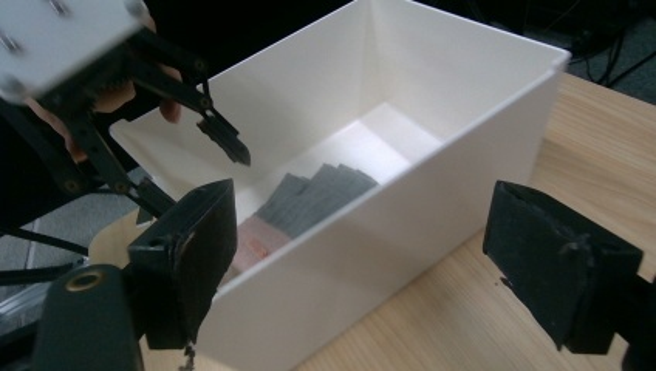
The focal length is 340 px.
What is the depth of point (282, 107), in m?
0.367
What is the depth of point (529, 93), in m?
0.203
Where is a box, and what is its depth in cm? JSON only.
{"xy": [404, 93], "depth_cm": 38.9}
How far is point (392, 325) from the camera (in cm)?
27.1
